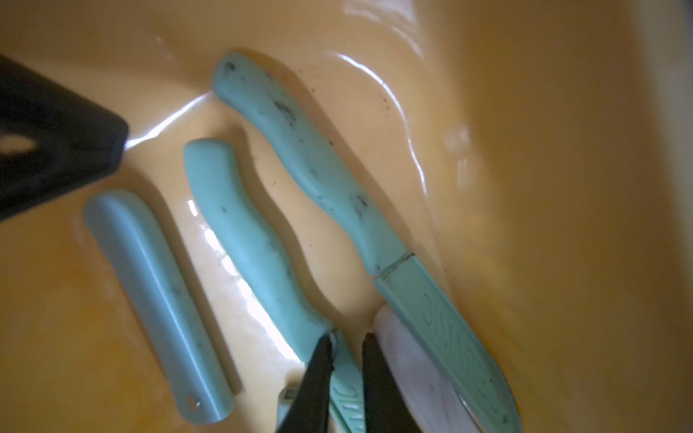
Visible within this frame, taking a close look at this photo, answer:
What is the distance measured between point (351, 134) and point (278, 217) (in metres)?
0.041

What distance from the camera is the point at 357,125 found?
0.091m

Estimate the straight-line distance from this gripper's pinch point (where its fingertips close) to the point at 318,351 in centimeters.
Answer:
1.6

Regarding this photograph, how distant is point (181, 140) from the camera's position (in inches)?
3.63

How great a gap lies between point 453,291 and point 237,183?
92 mm

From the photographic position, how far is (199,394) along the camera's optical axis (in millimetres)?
97

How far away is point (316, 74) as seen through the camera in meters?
0.088

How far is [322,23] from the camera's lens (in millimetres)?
84

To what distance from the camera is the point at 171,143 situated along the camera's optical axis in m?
0.092

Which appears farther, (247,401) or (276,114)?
(247,401)

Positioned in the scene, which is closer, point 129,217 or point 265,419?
point 129,217

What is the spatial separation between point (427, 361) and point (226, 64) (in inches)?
4.51

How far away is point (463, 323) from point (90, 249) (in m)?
0.144

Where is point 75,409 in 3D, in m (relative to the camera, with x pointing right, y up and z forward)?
(-0.089, -0.061, 0.081)

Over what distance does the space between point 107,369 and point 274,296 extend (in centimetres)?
6.9

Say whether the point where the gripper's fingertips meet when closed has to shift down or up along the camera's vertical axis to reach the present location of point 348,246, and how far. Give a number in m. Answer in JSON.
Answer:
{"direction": "up", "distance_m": 0.038}

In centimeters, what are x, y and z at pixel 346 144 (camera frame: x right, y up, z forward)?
(0.1, 2.4, 9.2)

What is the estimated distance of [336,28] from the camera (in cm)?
8.4

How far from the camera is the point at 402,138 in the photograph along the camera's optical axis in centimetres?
9.1

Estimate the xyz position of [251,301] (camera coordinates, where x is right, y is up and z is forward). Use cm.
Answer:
(-3.8, -3.4, 10.1)

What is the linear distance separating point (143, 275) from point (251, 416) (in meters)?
0.074

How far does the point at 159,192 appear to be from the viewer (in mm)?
96

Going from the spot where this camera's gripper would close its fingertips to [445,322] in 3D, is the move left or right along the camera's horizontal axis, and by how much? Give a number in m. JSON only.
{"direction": "right", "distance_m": 0.036}

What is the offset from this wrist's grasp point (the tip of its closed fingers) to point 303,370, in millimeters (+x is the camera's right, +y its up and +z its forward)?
(-18, -13, 10)

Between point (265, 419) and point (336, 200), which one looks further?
point (265, 419)
